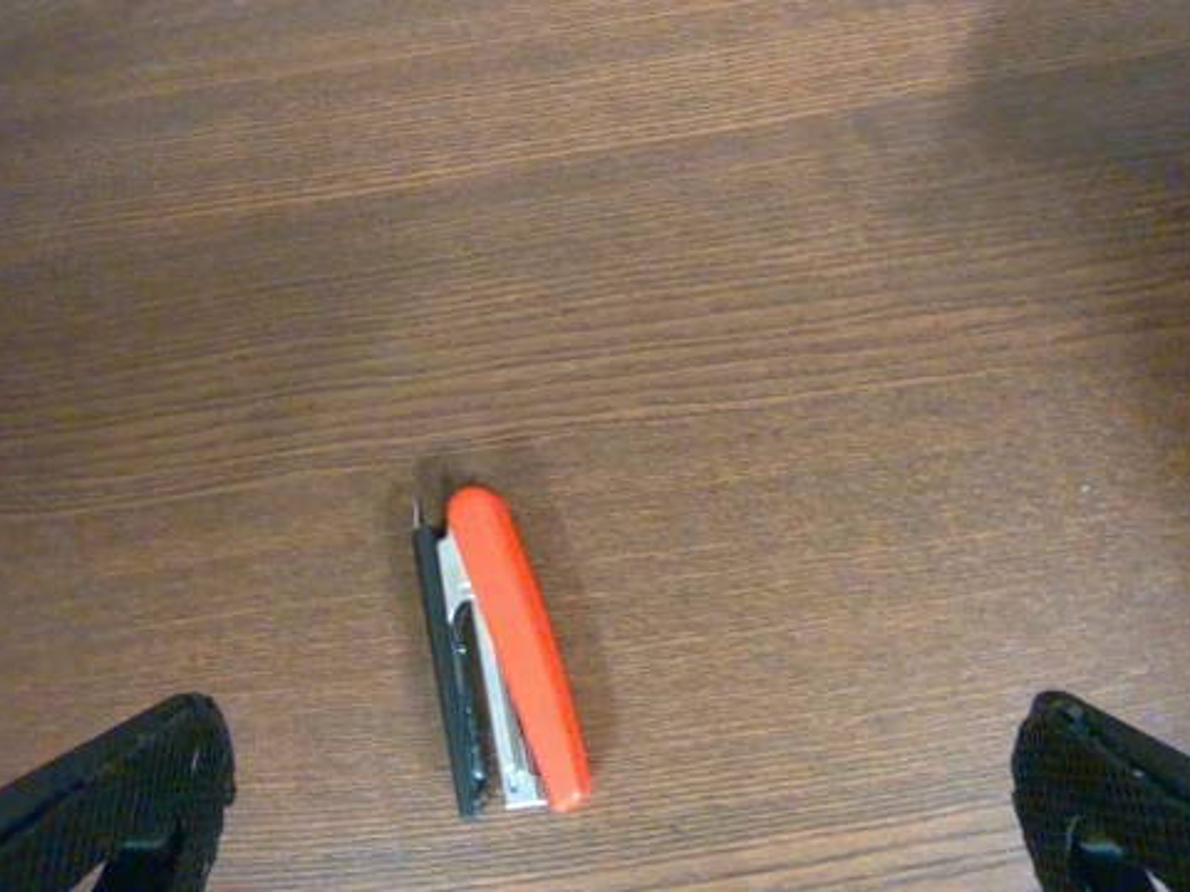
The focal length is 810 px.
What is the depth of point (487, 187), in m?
0.304
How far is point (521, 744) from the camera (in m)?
0.251
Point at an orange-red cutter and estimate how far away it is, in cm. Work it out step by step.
Position in the image: (489, 630)
Edge pixels: (471, 490), (526, 807)
Size in the image = √((526 − 471)² + (807 − 490)²) = 322 px
Real size ≈ 10.0 cm
Depth = focal length × real size / size in the image = 810 × 10.0 / 322 = 25.2 cm
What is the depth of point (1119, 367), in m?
0.266
